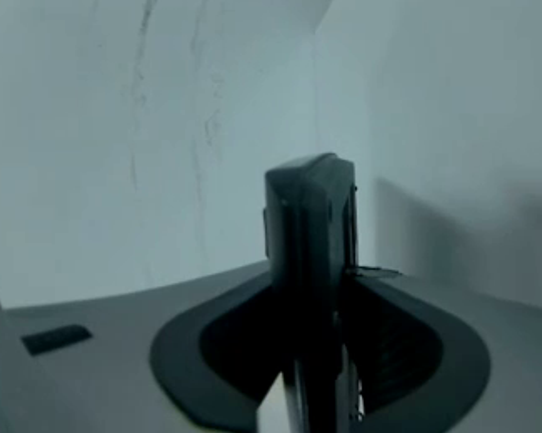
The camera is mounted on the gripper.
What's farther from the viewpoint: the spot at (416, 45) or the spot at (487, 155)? spot at (416, 45)
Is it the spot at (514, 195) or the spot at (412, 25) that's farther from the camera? spot at (412, 25)
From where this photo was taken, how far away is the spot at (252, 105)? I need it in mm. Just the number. 416
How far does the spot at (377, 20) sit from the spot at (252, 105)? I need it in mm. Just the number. 279
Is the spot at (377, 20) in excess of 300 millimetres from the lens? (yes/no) No
